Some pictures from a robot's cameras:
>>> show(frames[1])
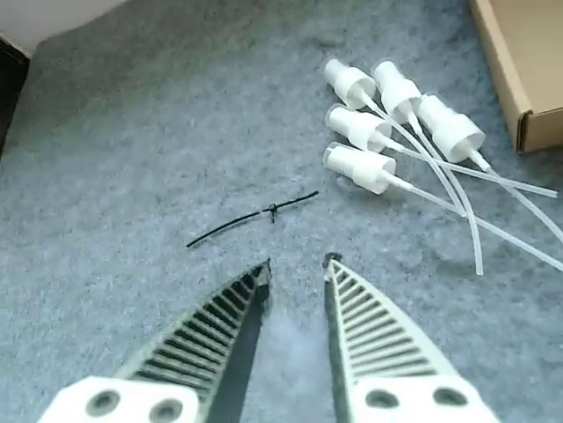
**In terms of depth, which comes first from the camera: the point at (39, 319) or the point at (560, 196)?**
The point at (560, 196)

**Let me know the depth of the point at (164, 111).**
Around 36 cm

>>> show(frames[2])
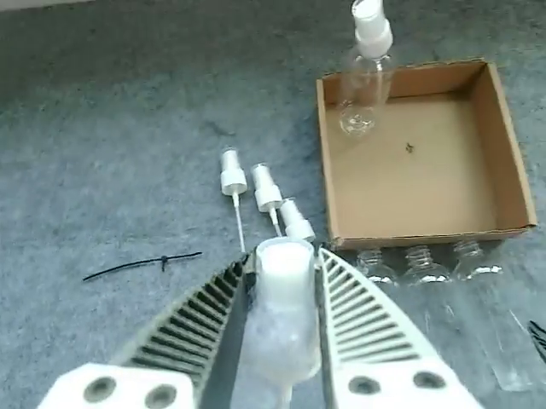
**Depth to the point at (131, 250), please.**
Around 35 cm

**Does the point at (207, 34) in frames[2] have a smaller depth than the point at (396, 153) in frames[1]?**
Nope

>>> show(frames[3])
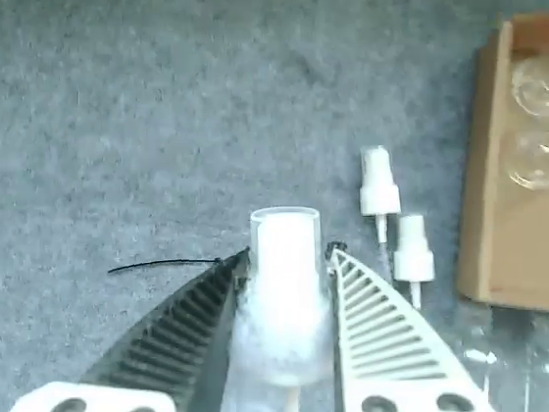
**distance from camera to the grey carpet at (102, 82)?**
Around 29 cm

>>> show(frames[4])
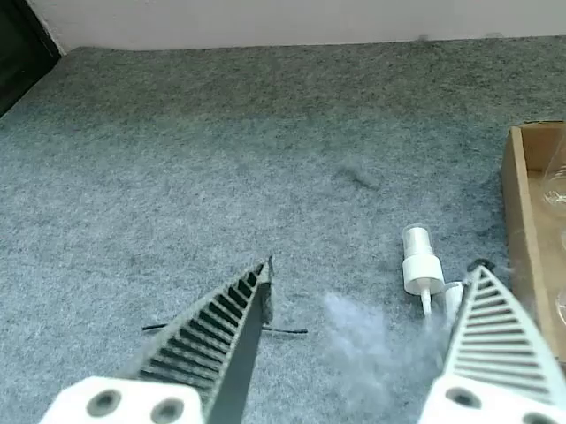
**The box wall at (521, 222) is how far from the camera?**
Around 22 cm

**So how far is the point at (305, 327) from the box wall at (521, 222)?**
Around 14 cm

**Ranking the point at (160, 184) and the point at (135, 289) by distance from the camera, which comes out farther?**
The point at (160, 184)

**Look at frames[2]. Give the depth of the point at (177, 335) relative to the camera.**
Around 9 cm

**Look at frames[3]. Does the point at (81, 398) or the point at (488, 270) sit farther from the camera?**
The point at (488, 270)

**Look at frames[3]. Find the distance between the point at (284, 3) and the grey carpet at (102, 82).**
Around 13 cm

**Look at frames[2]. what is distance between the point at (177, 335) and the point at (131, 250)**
Around 28 cm

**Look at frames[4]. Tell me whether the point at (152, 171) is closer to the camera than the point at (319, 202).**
Nope

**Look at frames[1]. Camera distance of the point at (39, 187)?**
Around 42 cm

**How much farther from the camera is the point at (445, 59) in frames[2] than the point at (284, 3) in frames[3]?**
11 cm

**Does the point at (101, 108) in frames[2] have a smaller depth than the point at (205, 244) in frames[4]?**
Nope

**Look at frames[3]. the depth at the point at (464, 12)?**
Around 26 cm

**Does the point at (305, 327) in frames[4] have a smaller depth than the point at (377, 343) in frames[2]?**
Nope

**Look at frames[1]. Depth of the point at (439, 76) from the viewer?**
Around 24 cm

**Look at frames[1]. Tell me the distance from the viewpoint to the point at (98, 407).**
Around 7 cm

